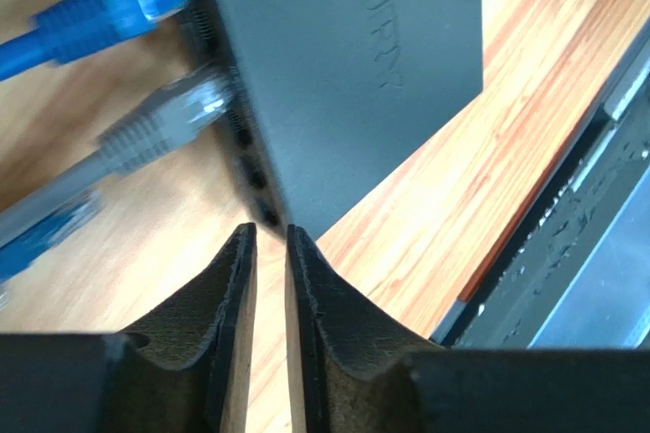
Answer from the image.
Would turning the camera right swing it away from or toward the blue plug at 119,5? away from
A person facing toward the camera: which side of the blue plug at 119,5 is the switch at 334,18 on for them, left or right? left
